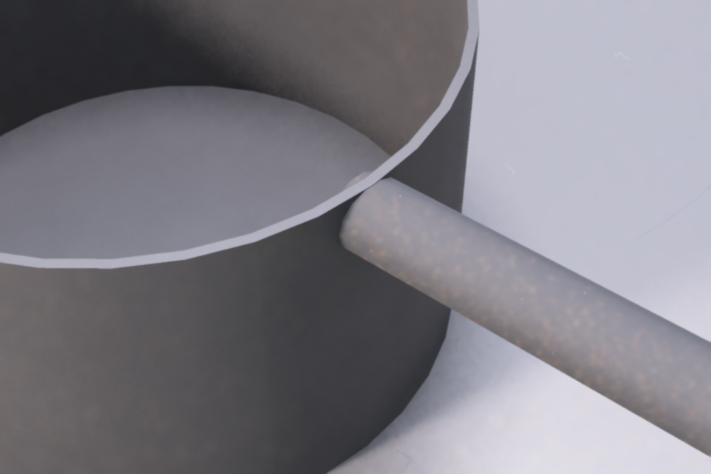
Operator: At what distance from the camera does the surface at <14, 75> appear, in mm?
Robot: 548 millimetres
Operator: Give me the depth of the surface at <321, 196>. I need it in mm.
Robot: 536 millimetres
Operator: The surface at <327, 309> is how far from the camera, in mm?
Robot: 404 millimetres
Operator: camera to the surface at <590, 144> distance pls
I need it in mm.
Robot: 559 millimetres
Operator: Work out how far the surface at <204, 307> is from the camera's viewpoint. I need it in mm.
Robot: 381 millimetres
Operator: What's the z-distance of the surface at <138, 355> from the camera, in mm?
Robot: 390 millimetres
